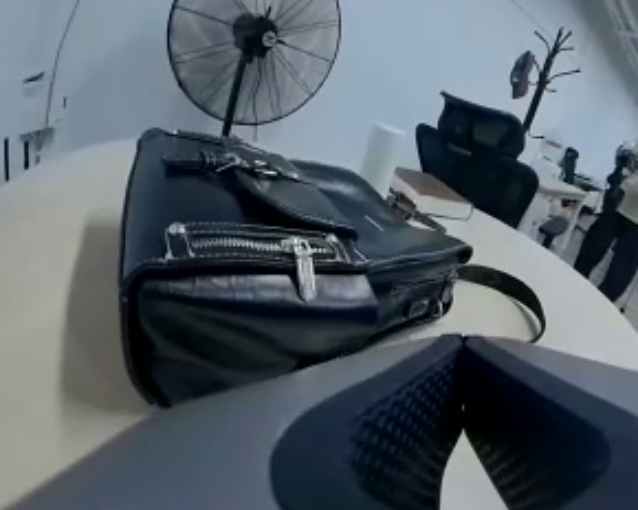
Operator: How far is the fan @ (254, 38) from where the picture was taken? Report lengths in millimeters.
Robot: Close to 1245 mm.
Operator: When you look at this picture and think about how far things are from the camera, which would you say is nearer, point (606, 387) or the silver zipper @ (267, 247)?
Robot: Pretty sure it's point (606, 387).
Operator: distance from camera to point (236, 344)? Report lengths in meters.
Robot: Close to 0.213 m.
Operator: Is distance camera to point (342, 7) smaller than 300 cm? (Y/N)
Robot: Y
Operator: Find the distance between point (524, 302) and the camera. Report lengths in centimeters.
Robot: 41.8 cm, roughly.
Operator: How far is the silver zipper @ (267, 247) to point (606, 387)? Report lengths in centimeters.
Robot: That's roughly 18.1 cm.
